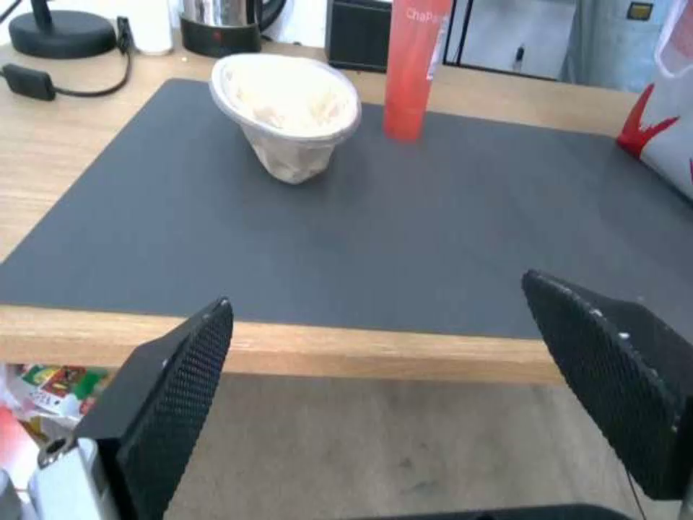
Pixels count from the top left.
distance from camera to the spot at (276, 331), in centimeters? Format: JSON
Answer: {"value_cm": 26.9}
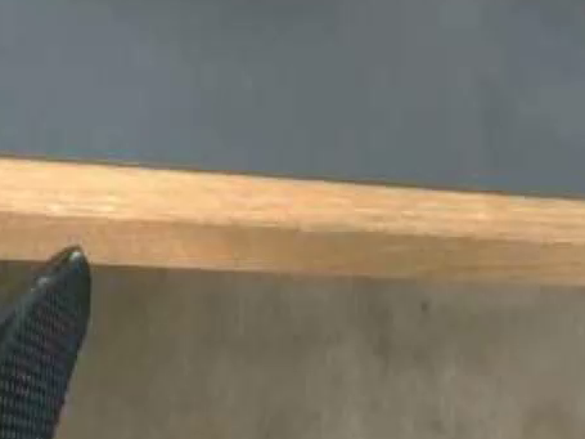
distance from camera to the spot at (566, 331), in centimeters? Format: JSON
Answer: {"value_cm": 120.0}
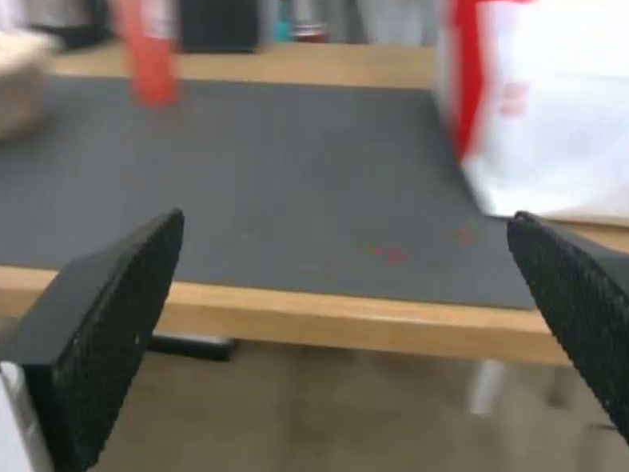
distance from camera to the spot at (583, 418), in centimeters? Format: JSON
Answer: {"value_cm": 116.1}
